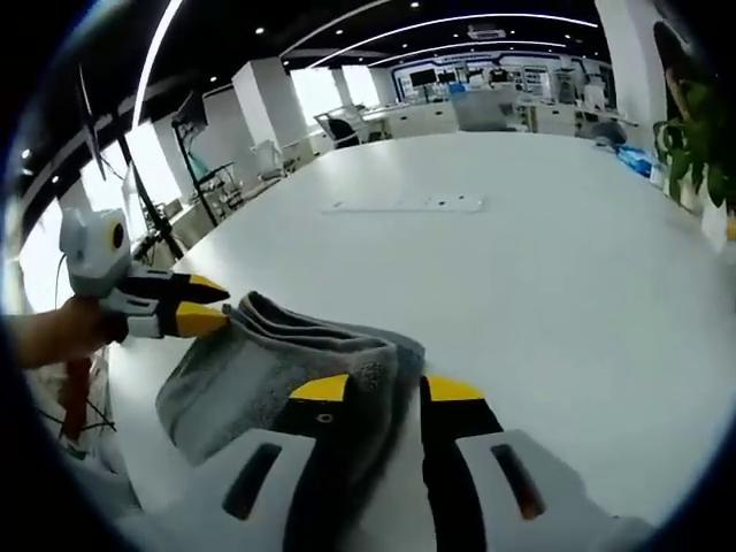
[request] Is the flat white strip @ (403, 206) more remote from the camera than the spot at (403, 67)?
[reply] No
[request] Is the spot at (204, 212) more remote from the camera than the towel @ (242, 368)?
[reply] Yes
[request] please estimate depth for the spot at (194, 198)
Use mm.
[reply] About 2041 millimeters
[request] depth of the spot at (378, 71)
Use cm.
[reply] About 540 centimeters
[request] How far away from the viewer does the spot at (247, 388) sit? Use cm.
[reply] About 14 centimeters
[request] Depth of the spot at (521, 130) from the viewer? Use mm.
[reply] About 1521 millimeters
